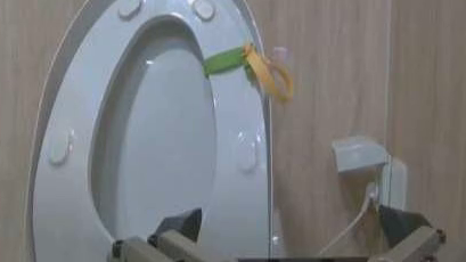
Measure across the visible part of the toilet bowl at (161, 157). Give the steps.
Physical size: about 38.4 cm
Opposite edges: (32, 160), (269, 156)
Apparent size = sqrt((269 - 32)^2 + (160 - 156)^2) = 237 px
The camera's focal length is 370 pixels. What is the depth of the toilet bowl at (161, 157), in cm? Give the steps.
Distance from the camera = focal length * physical size / apparent size = 370 * 38.4 / 237 = 59.9 cm
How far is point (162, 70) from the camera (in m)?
0.67
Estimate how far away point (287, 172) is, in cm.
97.6
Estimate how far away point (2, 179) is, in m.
0.95
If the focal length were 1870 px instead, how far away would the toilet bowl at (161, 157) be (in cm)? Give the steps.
Distance from the camera = focal length * physical size / apparent size = 1870 * 38.4 / 237 = 303.0 cm
